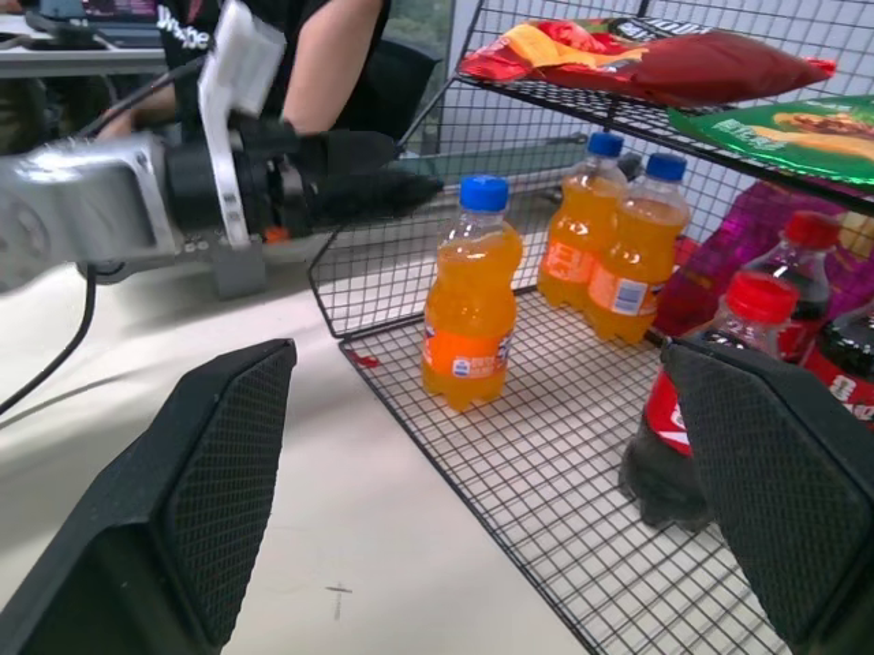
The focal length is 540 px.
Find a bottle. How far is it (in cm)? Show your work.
Position in the image: (471, 300)
Opposite edges: (454, 409), (493, 177)
Span in the image = √((493 − 454)² + (409 − 177)²) = 235 px
Physical span ≈ 16.4 cm
Distance = focal length × physical span ÷ span in the image = 540 × 16.4 ÷ 235 = 37.7 cm
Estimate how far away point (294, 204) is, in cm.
27.1
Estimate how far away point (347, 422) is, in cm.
36.7
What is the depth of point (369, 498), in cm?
31.5
